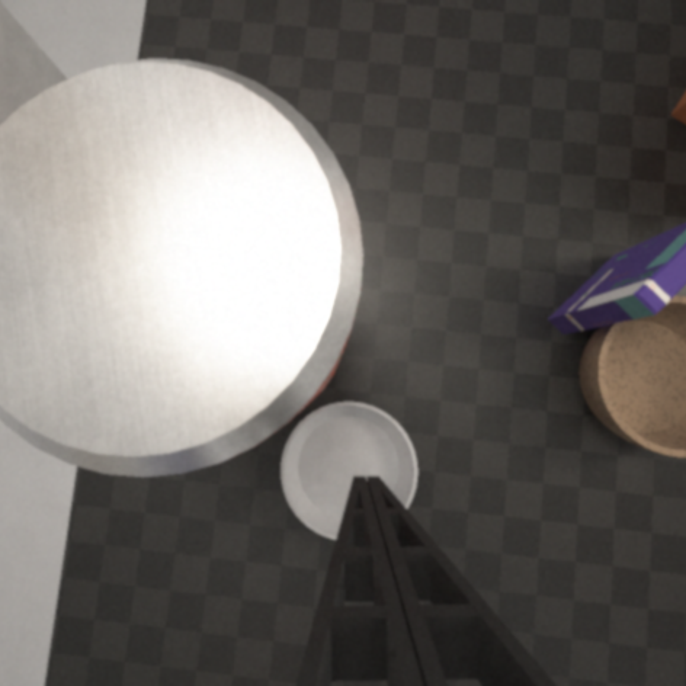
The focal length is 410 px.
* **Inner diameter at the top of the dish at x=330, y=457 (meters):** 0.051
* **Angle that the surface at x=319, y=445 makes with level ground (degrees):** 0
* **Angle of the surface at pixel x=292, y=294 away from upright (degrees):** 90
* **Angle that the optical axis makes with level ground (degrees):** 84
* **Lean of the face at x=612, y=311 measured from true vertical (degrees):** 0
